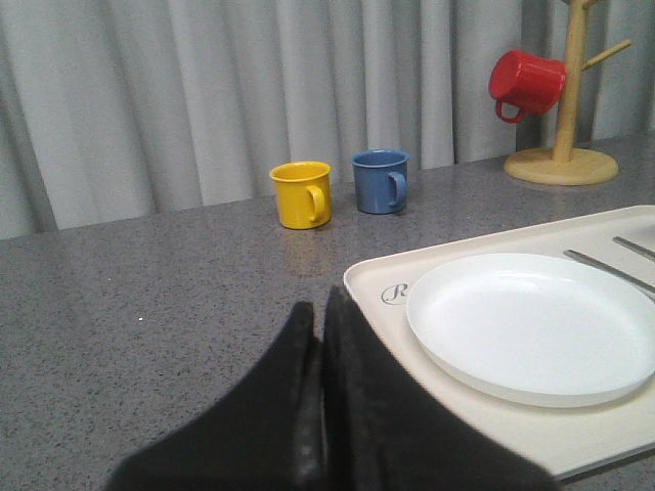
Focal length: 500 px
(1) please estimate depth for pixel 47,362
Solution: 420 millimetres.
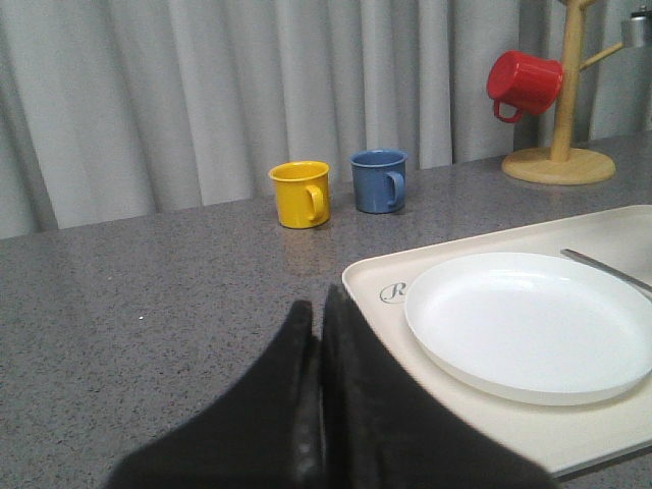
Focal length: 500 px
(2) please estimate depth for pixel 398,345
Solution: 395 millimetres.
